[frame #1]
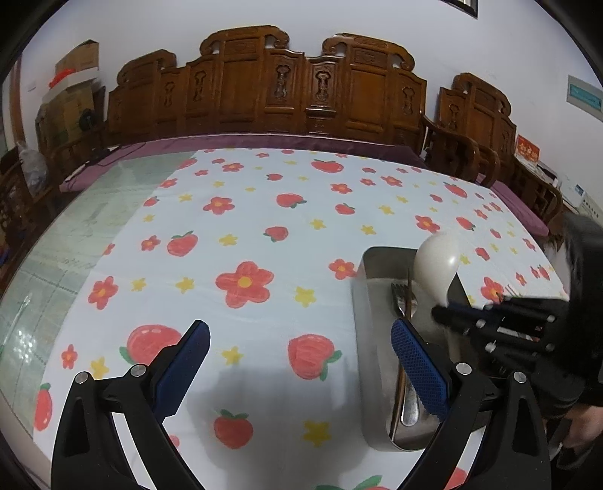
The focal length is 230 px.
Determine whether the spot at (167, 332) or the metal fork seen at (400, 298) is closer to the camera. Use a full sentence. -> The spot at (167, 332) and the metal fork seen at (400, 298) differ in depth, and the closer of them is the spot at (167, 332).
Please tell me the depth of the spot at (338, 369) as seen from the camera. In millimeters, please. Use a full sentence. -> The spot at (338, 369) appears at a camera distance of 202 mm.
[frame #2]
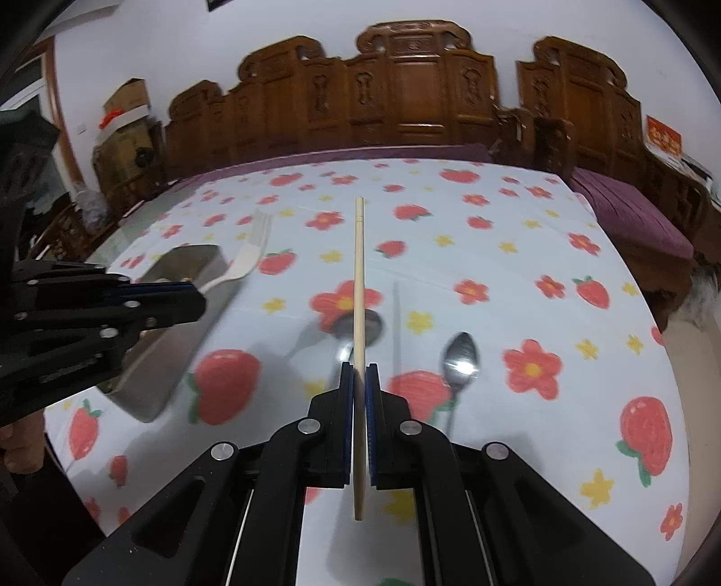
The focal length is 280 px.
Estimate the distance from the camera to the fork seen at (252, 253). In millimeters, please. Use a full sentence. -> The distance between the lens and the fork seen at (252, 253) is 174 mm.
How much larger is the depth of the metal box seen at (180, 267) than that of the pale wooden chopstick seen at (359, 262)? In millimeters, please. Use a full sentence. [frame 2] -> With the pale wooden chopstick seen at (359, 262) set to zero depth, the metal box seen at (180, 267) sits at 155 mm.
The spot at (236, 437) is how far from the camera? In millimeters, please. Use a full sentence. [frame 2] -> The image puts the spot at (236, 437) at a depth of 180 mm.
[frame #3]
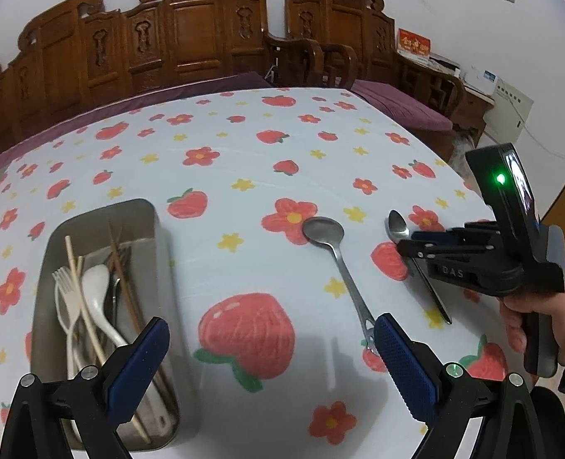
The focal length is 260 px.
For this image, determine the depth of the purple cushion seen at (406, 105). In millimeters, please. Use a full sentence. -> From the viewpoint of this photo, the purple cushion seen at (406, 105) is 939 mm away.
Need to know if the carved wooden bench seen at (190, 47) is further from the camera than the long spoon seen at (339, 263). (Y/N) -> Y
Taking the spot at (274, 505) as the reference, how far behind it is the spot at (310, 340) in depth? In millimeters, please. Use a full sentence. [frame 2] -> Compared with the spot at (274, 505), the spot at (310, 340) is farther from the lens by 192 mm.
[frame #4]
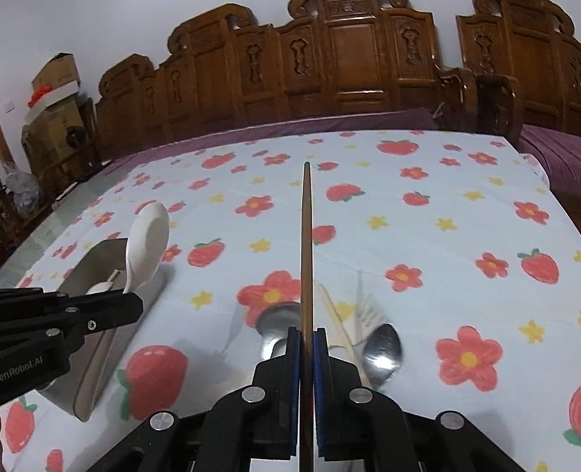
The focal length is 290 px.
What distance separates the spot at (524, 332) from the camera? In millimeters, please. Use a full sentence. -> The spot at (524, 332) lies at roughly 171 mm from the camera.
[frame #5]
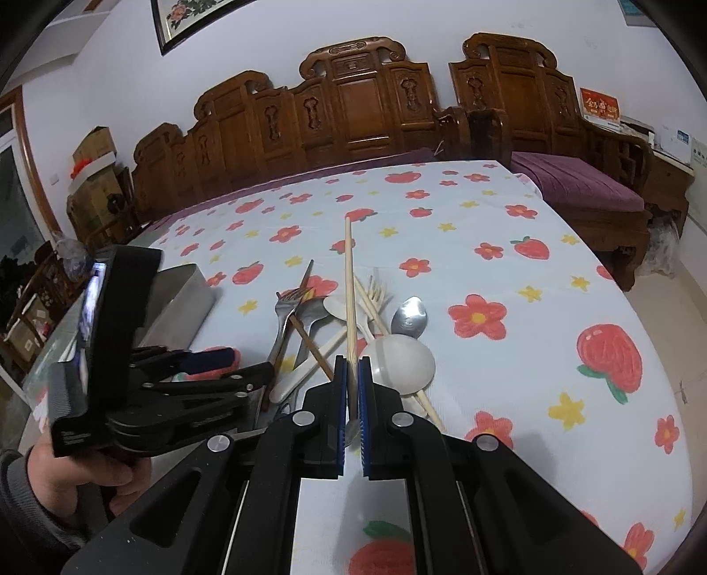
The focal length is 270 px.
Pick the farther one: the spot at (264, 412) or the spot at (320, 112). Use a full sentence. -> Given the spot at (264, 412) and the spot at (320, 112), the farther one from the lens is the spot at (320, 112).
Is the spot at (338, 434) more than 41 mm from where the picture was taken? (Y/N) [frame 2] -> Y
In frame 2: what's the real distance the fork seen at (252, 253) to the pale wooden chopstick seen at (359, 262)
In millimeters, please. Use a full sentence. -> The fork seen at (252, 253) and the pale wooden chopstick seen at (359, 262) are 72 mm apart.
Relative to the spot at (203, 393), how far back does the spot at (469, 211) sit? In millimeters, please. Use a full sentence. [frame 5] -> The offset in depth of the spot at (469, 211) relative to the spot at (203, 393) is 229 mm.
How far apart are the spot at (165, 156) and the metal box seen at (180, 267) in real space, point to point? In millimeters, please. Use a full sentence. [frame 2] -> As the crow flies, the spot at (165, 156) to the metal box seen at (180, 267) is 1935 mm.
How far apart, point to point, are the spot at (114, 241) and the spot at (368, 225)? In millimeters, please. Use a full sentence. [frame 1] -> The distance from the spot at (114, 241) to the spot at (368, 225) is 438 mm.
